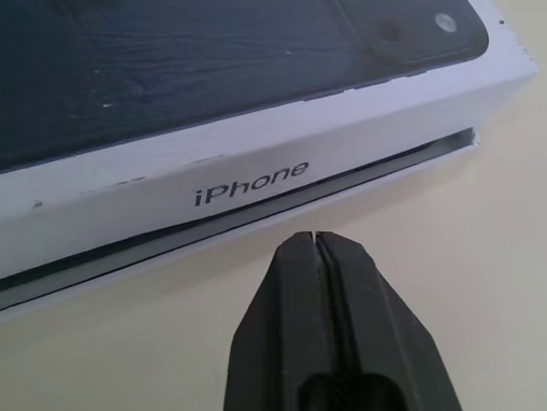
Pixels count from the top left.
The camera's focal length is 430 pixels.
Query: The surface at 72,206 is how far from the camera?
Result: About 89 mm
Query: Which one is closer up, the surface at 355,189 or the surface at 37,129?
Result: The surface at 37,129
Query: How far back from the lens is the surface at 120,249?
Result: About 114 mm
